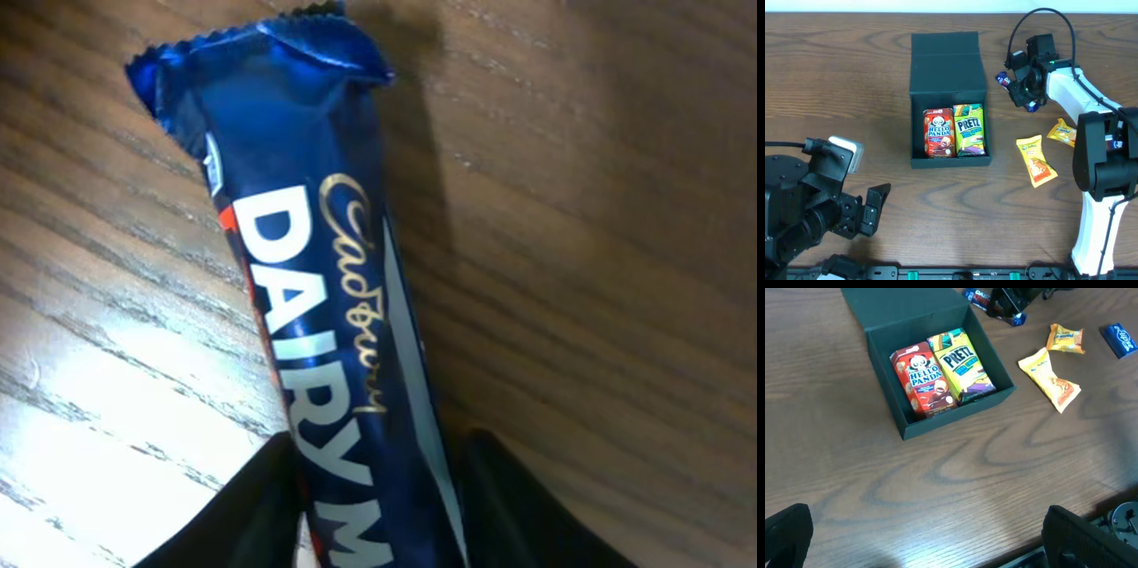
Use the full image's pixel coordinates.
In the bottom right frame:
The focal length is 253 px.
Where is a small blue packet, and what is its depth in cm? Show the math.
Position in the image: (1121, 339)
Opposite edges: (1108, 324), (1129, 354)
Apparent size = sqrt((1129 - 1108)**2 + (354 - 324)**2) = 37 px
Physical size ~ 8.2 cm
Distance from the camera = focal length * physical size / apparent size = 253 * 8.2 / 37 = 56.1 cm
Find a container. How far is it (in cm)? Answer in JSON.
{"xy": [958, 412], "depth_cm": 41.6}
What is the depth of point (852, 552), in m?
0.39
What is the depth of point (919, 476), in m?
0.43
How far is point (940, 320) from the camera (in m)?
0.47
